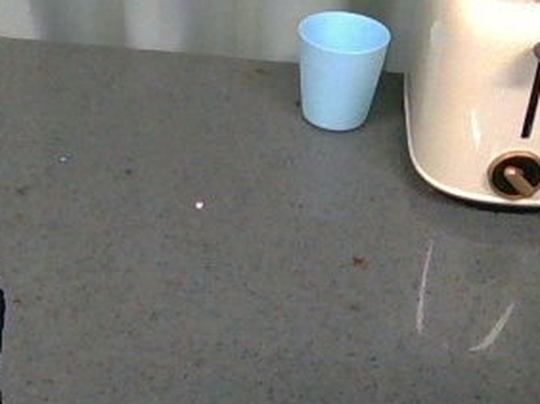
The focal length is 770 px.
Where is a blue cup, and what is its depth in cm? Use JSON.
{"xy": [343, 79], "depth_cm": 62.5}
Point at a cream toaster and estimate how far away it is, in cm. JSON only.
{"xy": [517, 62], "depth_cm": 49.4}
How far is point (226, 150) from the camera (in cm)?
62.7
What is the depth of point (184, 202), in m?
0.57
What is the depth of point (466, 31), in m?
0.50
